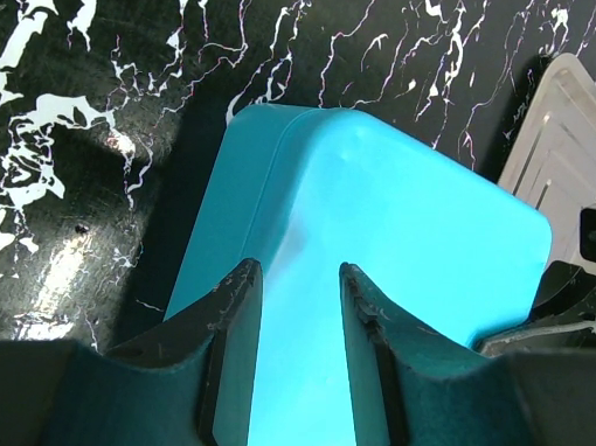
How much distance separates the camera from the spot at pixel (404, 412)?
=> 2.7 in or so.
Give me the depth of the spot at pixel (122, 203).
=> Its depth is about 8.1 in.
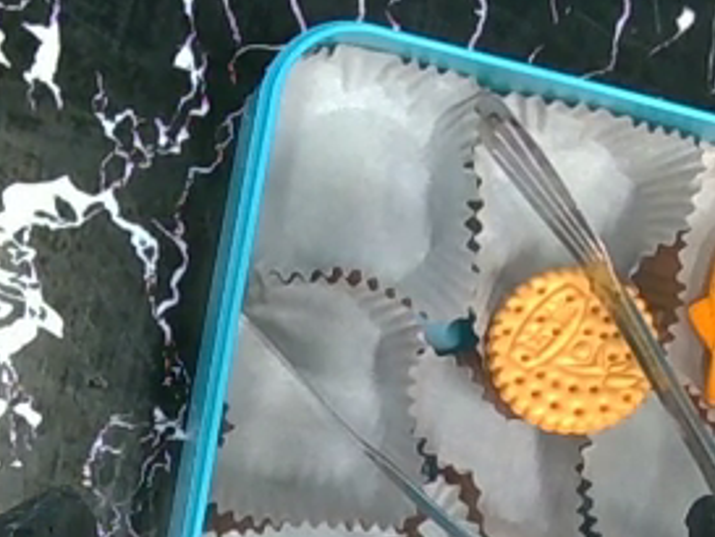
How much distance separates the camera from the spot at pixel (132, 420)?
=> 11.3 in or so.
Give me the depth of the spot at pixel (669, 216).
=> Its depth is about 11.3 in.
